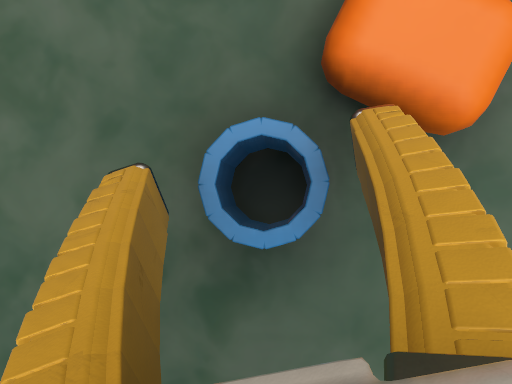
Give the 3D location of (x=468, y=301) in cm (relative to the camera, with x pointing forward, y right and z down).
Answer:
(6.6, 3.5, 1.8)

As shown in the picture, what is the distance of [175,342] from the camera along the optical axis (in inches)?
8.70

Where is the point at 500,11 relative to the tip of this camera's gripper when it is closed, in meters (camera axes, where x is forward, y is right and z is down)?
(-0.002, 0.102, -0.066)

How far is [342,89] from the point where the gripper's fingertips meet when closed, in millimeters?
62

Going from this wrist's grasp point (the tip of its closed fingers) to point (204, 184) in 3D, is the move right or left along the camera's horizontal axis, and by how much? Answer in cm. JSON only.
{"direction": "left", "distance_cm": 2.2}

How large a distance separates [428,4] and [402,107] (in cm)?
4.3

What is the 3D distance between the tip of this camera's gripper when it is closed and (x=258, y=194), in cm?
5.1

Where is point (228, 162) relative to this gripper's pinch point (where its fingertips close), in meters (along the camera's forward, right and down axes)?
(0.023, -0.013, -0.005)

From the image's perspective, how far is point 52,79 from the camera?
230mm

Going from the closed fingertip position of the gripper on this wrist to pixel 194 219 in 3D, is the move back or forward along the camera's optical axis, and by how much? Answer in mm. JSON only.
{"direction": "forward", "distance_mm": 53}

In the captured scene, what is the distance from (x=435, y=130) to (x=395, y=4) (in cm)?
5.9

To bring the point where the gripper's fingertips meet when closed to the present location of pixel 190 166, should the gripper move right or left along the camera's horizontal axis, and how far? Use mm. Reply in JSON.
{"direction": "left", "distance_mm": 36}

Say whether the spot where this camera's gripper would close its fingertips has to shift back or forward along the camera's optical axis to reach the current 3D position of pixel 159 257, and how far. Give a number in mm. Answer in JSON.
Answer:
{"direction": "back", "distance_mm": 25}

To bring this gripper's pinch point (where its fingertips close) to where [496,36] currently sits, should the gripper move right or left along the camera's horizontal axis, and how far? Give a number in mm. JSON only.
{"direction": "right", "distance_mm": 100}

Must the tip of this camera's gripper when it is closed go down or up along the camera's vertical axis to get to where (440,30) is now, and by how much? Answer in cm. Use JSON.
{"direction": "up", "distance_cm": 5.8}

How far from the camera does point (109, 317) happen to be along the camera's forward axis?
8.8 cm

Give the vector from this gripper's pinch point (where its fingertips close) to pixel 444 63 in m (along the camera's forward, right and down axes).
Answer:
(-0.002, 0.079, -0.044)

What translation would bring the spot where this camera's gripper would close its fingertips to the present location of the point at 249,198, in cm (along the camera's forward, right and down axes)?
(5.0, -0.3, 1.3)

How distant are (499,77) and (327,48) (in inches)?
2.93

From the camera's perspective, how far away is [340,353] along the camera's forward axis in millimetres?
213
